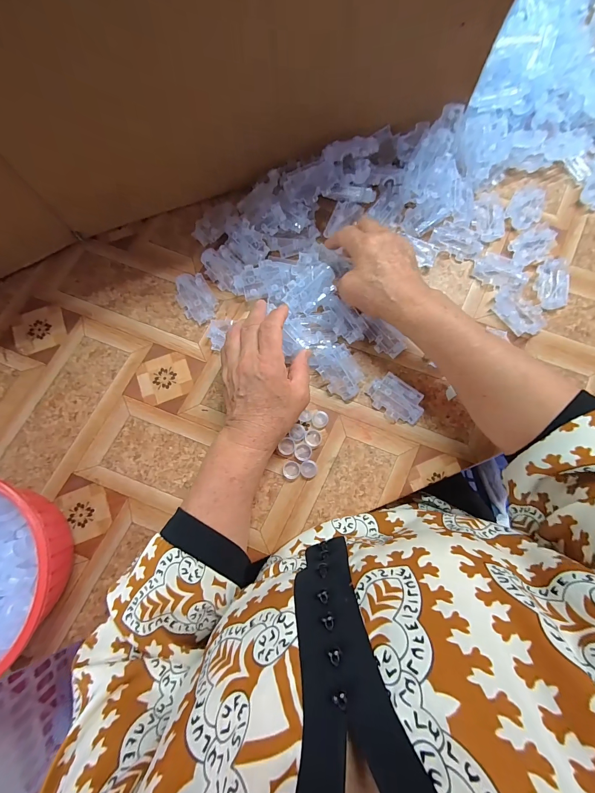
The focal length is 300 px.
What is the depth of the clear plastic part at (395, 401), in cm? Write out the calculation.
Edges: (372, 382), (421, 416)
True size ≈ 7.3 cm
Size in pixels = √((421 − 372)² + (416 − 382)²) = 60 px
Distance = focal length × true size / size in pixels = 300 × 7.3 / 60 = 36.5 cm
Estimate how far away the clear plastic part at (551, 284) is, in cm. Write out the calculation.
Edges: (551, 258), (551, 311)
True size ≈ 7.0 cm
Size in pixels = 311 − 258 = 53 px
Distance = focal length × true size / size in pixels = 300 × 7.0 / 53 = 39.6 cm
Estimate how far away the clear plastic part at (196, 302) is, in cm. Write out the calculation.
Edges: (181, 274), (209, 321)
True size ≈ 7.0 cm
Size in pixels = √((209 − 181)² + (321 − 274)²) = 55 px
Distance = focal length × true size / size in pixels = 300 × 7.0 / 55 = 38.2 cm
